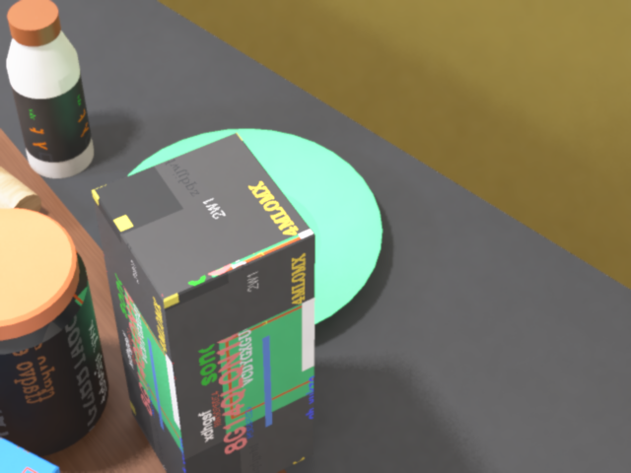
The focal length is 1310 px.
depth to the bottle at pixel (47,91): 80.2 cm
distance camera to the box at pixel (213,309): 58.1 cm
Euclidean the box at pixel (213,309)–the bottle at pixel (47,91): 27.9 cm
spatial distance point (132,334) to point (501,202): 57.5 cm
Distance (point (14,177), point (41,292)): 20.9 cm
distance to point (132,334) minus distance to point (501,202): -50.9 cm
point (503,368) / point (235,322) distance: 22.7 cm
